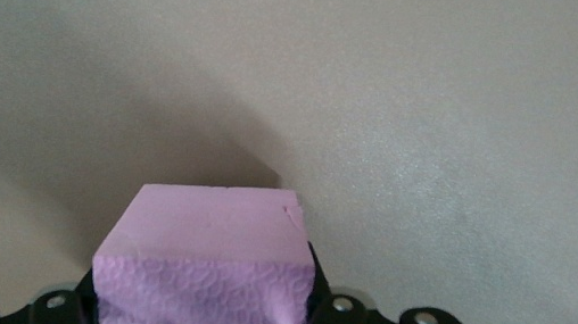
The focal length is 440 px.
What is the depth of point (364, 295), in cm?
19.2
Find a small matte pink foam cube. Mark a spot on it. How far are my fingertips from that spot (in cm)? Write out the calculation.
Where the fingertips would meet: pixel (211, 274), depth: about 16.4 cm
Small matte pink foam cube: pixel (204, 268), depth: about 11.4 cm
Ahead = object depth - fingertip depth = 11.4 - 16.4 = -5.0 cm
Right of the fingertips: about 0.1 cm
Down from the fingertips: about -2.1 cm
Straight-line distance = sqrt(ahead^2 + right^2 + down^2) = sqrt((-5.0)^2 + 0.1^2 + (-2.1)^2) = 5.4 cm
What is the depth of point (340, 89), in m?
0.18
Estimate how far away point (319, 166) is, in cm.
18.3
